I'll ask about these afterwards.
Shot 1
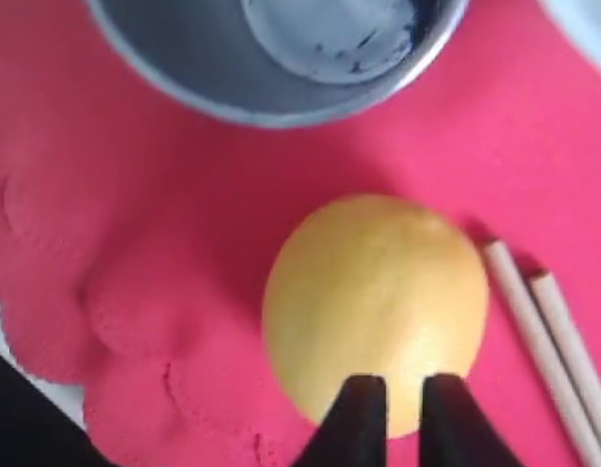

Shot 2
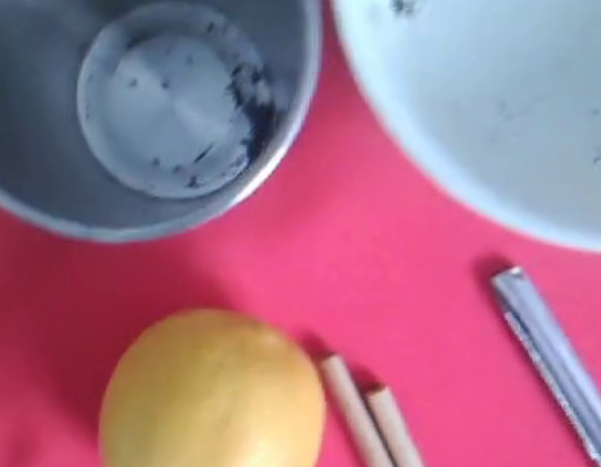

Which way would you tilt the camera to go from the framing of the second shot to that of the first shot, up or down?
down
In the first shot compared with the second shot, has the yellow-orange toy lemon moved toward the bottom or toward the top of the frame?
toward the top
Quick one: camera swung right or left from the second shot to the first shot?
left
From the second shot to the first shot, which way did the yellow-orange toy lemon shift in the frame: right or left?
right
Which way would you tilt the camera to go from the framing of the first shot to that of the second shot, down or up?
up
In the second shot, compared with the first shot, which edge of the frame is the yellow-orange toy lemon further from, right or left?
right
